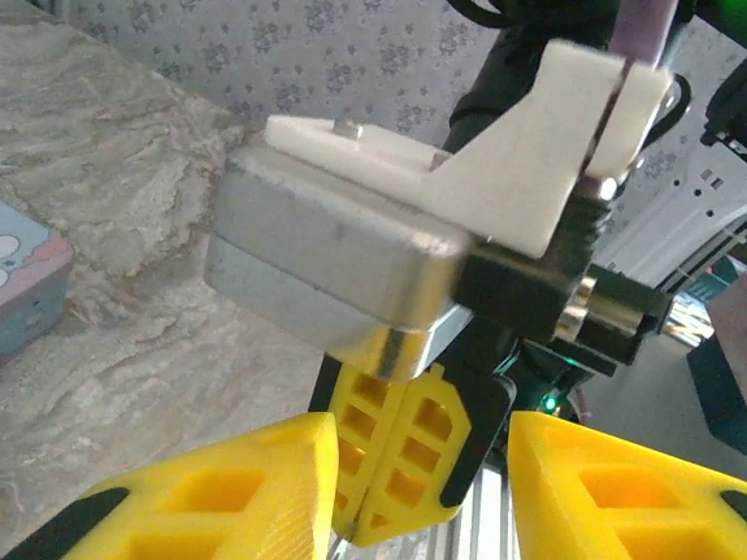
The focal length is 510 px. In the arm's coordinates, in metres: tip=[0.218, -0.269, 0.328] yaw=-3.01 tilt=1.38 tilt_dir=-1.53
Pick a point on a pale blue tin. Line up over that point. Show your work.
Pale blue tin: pixel (17, 278)
Going straight down, the gripper lands at: (422, 440)
Error right in the picture ≈ -0.180 m
Error up in the picture ≈ 0.191 m
Picture right, in the arm's axes = (cos(yaw), sin(yaw)) = (cos(-3.01), sin(-3.01)) = (-0.991, -0.131)
Picture up, in the arm's axes = (-sin(yaw), cos(yaw)) = (0.131, -0.991)
Move = error right * picture right + error up * picture up = -0.180 * (-0.991, -0.131) + 0.191 * (0.131, -0.991) = (0.203, -0.166) m
New position = tip + move = (0.218, -0.269) + (0.203, -0.166) = (0.421, -0.435) m
Length of the move = sqrt(0.203^2 + (-0.166)^2) = 0.262 m
Lined up before the move (within 0.02 m)? 0.262 >= 0.02, so no
